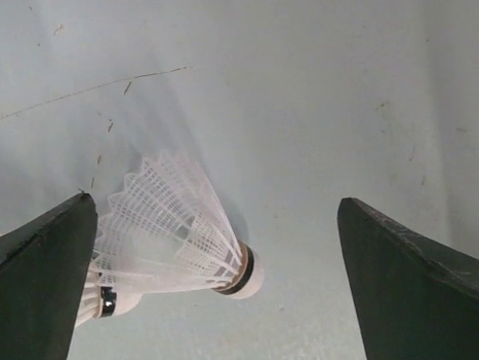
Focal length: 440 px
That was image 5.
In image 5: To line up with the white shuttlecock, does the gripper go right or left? left
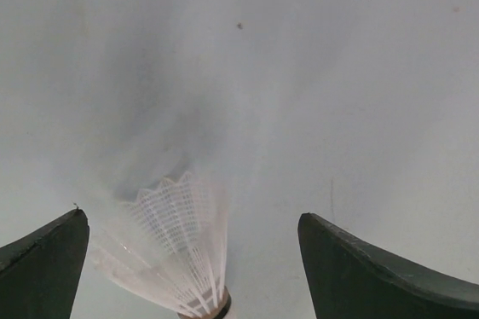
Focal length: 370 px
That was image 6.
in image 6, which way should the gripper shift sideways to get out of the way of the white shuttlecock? right
